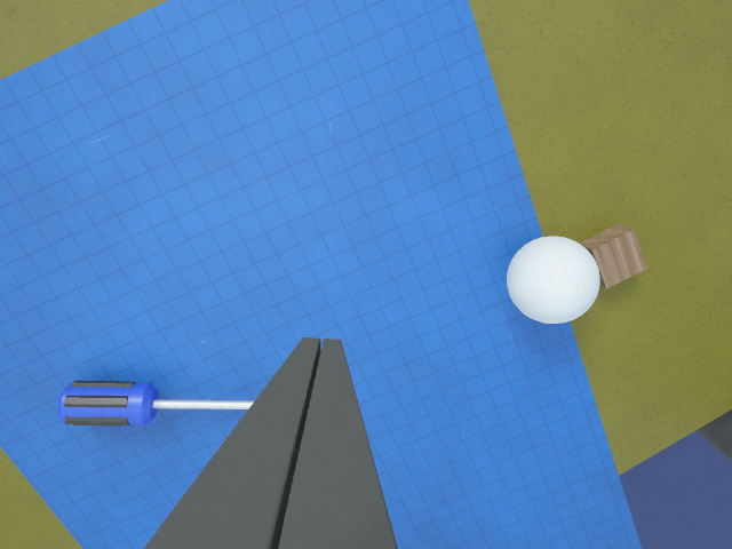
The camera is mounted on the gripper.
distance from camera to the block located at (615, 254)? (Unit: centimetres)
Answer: 25.6 centimetres
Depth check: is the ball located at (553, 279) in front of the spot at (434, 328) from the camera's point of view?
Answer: yes
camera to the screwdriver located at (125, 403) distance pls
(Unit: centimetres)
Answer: 25.3 centimetres
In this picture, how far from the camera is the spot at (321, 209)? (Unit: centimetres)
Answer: 25.2 centimetres
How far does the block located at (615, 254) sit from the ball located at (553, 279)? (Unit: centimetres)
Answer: 5.2 centimetres
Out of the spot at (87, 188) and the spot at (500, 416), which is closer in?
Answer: the spot at (87, 188)
